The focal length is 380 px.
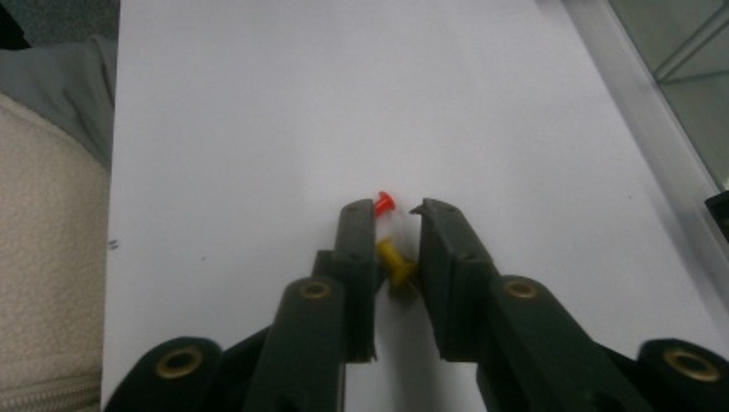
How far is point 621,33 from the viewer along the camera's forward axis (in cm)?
14.0

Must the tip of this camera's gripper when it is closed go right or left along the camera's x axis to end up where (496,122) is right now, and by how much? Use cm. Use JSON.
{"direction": "right", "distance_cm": 3.7}

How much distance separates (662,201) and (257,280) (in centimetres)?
13.0

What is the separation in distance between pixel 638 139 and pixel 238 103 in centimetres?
13.9

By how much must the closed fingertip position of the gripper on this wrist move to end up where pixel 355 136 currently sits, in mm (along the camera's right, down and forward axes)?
(-12, -30, 15)

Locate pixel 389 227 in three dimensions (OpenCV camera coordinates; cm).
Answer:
(0.8, 0.7, 11.7)

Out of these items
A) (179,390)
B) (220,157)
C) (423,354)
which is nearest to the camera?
(179,390)

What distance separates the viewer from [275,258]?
0.374ft

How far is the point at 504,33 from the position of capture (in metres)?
0.142

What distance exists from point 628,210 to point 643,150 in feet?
0.078

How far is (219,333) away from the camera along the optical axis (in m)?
0.107

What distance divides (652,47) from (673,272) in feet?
0.252

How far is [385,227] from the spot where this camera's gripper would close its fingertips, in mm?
5

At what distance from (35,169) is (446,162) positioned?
152mm

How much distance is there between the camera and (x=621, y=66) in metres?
0.137

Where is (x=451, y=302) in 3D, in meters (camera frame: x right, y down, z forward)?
(0.016, 0.018, 0.070)

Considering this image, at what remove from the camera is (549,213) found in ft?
0.388

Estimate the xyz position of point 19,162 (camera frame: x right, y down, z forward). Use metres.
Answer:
(-0.128, -0.016, 0.138)

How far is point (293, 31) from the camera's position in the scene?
14.3cm

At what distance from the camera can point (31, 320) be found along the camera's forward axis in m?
0.121

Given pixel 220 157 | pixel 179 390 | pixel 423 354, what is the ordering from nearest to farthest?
1. pixel 179 390
2. pixel 423 354
3. pixel 220 157

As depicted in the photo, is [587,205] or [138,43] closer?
[587,205]

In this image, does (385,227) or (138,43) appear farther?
(138,43)

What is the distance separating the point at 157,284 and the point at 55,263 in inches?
2.01

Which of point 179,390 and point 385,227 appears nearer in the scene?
point 179,390

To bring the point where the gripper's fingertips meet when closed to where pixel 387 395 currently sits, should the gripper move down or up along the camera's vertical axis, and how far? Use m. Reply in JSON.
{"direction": "down", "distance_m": 0.045}

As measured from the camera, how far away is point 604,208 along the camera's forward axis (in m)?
0.119
